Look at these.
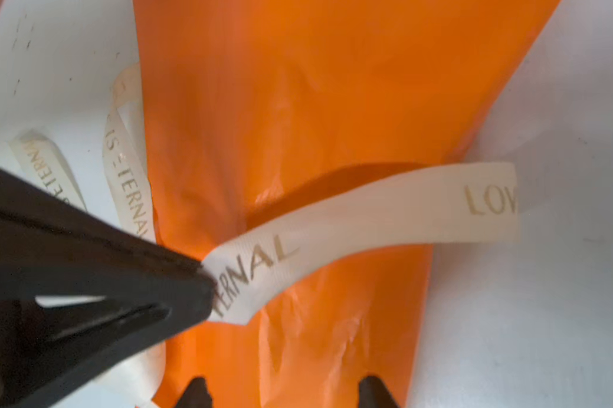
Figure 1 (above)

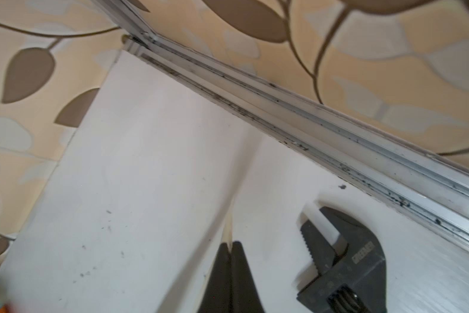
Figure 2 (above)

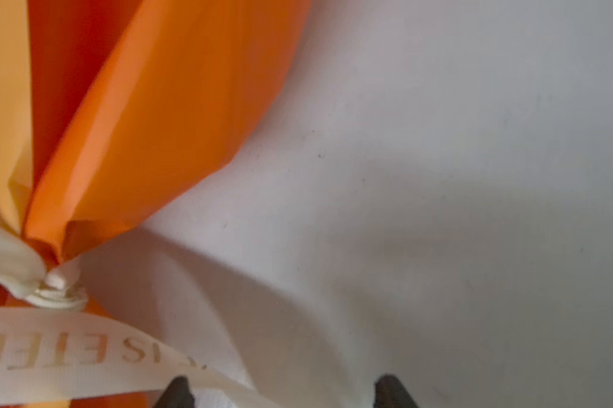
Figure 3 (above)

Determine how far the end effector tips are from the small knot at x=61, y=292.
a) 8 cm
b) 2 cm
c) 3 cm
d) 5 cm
a) 8 cm

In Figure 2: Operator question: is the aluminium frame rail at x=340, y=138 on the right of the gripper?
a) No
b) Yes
b) Yes

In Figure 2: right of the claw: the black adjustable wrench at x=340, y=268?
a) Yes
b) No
a) Yes

